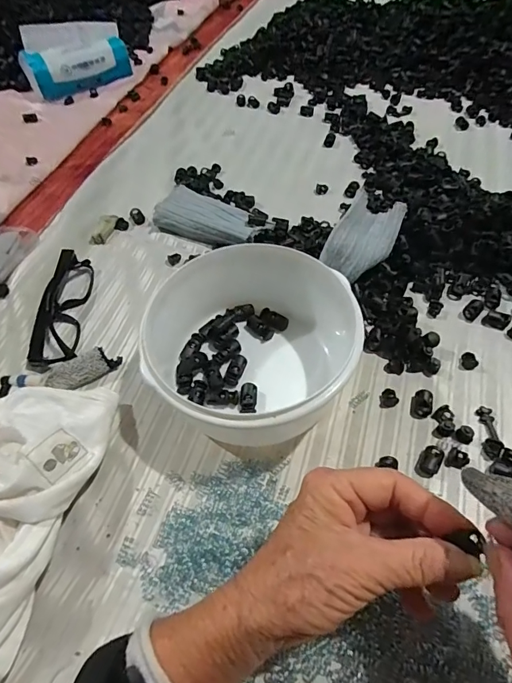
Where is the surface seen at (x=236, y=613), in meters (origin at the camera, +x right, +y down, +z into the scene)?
(-0.009, 0.130, 0.203)

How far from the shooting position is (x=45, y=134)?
644 millimetres

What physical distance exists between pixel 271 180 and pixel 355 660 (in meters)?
0.50

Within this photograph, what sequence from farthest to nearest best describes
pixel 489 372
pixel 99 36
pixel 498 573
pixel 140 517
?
pixel 99 36
pixel 489 372
pixel 140 517
pixel 498 573

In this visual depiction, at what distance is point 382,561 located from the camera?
204 mm

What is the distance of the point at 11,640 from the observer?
25.3cm

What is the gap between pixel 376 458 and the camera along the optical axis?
1.067 ft

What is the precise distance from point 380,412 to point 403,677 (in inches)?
6.72

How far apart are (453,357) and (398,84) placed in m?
0.50

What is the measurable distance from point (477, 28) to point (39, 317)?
2.397ft

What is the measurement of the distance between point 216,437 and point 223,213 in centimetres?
24.5

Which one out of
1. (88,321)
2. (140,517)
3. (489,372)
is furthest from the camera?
(88,321)

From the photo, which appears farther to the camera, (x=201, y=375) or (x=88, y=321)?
(x=88, y=321)

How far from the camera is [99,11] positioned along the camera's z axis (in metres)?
0.85

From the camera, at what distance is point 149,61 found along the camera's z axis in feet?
2.54

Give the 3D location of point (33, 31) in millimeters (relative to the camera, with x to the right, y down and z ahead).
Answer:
(-349, -486, 668)

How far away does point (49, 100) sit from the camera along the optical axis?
27.37 inches

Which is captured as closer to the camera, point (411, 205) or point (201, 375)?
point (201, 375)

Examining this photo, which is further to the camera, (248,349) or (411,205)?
(411,205)

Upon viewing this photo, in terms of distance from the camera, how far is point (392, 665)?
0.25m

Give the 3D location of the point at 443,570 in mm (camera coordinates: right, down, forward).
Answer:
(90, 110, 204)

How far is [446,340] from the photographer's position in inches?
15.14

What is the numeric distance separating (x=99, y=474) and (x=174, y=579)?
9.9 centimetres
